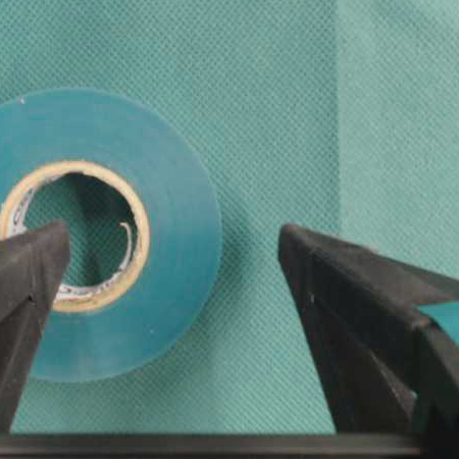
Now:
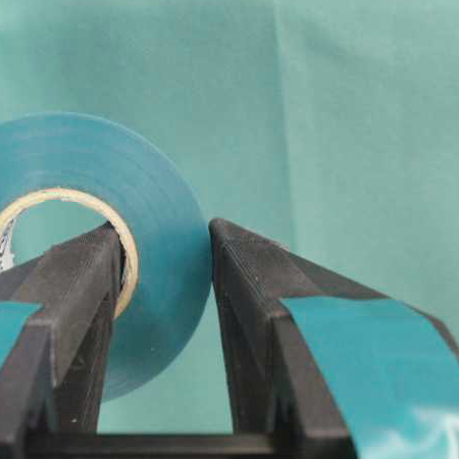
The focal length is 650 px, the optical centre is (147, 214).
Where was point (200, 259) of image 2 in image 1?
moved
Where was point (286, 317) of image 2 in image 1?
on the gripper
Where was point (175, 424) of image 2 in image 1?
out of view
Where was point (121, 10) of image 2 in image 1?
out of view
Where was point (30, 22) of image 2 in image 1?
out of view
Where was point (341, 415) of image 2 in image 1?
on the gripper
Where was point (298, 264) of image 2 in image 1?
on the gripper
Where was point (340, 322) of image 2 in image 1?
on the gripper
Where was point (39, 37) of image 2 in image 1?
out of view
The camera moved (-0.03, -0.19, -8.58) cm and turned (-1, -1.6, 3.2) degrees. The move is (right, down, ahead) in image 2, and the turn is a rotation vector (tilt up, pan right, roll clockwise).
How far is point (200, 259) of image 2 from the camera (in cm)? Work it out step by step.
In image 1: it moved, so can't triangulate
Depth ≈ 13.8 cm
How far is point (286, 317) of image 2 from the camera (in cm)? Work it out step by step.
In image 1: it moves with the camera, so can't triangulate
Depth ≈ 8.5 cm
